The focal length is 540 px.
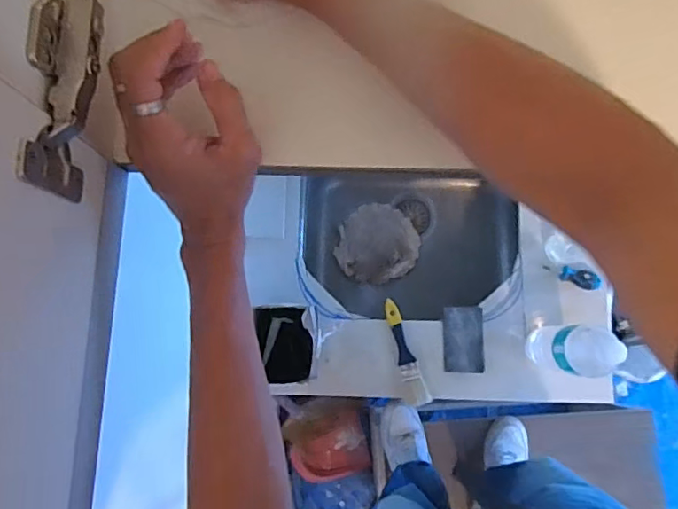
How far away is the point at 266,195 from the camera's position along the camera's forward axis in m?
0.961

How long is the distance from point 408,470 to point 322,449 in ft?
1.949

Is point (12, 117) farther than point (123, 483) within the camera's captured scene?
No

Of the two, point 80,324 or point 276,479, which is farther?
point 276,479

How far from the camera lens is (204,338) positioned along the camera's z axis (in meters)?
0.386

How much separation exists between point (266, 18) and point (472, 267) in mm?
837

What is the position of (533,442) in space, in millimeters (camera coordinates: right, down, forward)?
(464, 448, 1293)

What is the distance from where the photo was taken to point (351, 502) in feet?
5.728

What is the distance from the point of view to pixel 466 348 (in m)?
0.936

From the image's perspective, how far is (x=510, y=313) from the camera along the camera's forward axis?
3.116 ft

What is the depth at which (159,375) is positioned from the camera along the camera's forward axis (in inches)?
22.15

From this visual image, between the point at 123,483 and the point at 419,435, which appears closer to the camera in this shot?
the point at 123,483

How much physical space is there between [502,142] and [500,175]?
2.0 centimetres

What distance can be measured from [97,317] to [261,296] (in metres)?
0.556

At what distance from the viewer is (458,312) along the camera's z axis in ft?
3.113

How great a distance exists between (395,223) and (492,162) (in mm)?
847

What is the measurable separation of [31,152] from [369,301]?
36.15 inches

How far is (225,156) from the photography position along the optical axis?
1.100 feet

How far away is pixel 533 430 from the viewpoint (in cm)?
130.3

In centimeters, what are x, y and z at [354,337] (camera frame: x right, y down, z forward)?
(2.7, 14.2, 92.9)

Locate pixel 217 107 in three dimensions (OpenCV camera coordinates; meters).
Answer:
(-0.075, -0.090, 0.333)

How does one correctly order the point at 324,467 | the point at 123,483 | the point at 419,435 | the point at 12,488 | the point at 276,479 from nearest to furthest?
1. the point at 12,488
2. the point at 276,479
3. the point at 123,483
4. the point at 419,435
5. the point at 324,467

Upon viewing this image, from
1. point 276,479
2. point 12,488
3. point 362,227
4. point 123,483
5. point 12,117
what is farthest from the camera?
point 362,227
